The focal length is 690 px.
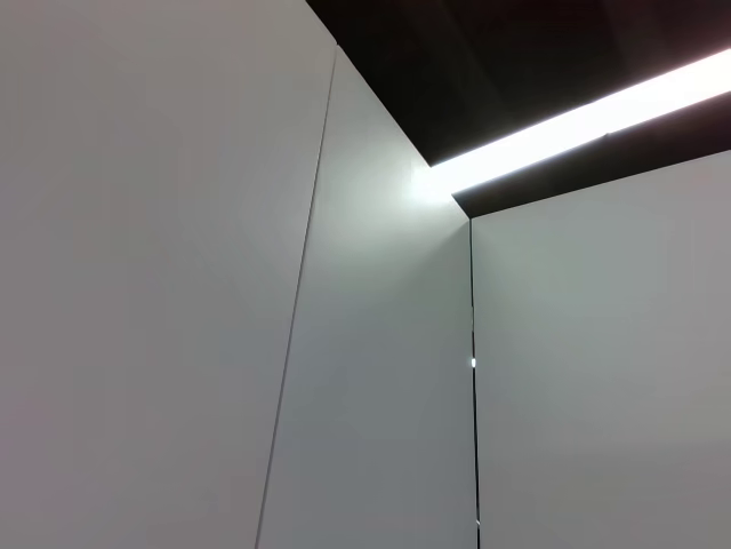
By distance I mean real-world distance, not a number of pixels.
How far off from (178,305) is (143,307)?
3.5 centimetres

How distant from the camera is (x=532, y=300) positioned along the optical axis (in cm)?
105.0

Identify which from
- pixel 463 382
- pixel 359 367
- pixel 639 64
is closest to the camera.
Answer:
pixel 359 367

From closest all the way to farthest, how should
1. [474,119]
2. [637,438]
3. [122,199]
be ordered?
[122,199], [637,438], [474,119]

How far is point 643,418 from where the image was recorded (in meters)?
0.86

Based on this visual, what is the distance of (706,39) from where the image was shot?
7.959 ft

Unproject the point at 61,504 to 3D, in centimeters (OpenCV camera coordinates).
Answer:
(-17.7, 13.6, 42.0)

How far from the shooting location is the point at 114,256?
49.4 cm

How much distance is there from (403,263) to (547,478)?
332 millimetres

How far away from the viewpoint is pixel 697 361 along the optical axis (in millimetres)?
856

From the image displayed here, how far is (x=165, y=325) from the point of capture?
0.52m

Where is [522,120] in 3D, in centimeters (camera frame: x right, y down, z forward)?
(69.9, -66.7, 297.0)

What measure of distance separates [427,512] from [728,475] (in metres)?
0.34

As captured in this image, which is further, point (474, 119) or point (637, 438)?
point (474, 119)

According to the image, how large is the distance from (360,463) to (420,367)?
0.21 meters

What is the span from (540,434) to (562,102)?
7.152ft

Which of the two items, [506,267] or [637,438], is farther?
[506,267]

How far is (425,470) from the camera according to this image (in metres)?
0.83

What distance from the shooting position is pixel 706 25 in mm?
2375

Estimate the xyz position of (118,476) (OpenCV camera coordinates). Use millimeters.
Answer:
(-156, 130, 458)

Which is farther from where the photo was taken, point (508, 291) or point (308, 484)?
point (508, 291)

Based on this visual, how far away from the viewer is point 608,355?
93.2 centimetres

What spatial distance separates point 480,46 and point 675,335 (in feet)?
6.46
